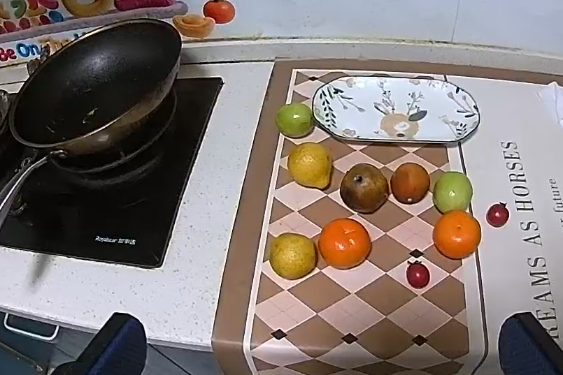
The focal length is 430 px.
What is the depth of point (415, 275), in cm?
50.8
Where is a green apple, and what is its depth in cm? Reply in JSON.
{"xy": [452, 193], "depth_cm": 55.8}
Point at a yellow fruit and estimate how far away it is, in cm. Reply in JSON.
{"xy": [308, 161], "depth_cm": 58.5}
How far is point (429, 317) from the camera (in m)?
0.494
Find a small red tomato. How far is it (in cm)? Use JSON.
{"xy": [417, 271], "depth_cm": 50.9}
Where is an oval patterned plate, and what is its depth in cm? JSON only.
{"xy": [354, 107], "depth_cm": 71.2}
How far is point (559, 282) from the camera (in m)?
0.507
